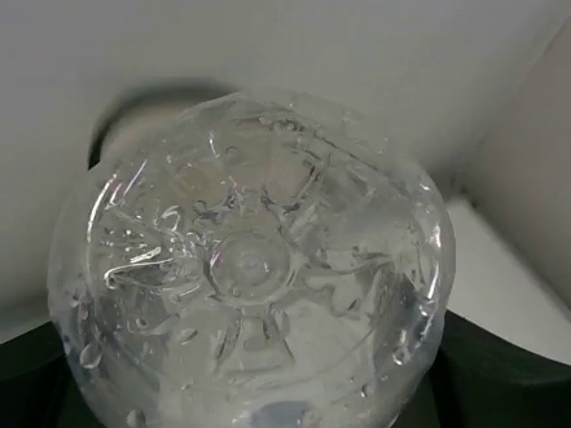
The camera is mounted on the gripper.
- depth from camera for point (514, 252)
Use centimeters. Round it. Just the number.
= 85
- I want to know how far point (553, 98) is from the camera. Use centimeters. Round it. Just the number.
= 78
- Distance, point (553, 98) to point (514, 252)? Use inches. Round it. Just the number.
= 10
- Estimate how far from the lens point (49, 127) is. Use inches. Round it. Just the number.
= 16
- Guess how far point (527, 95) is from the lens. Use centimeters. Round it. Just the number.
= 81
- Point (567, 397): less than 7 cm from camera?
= Yes.
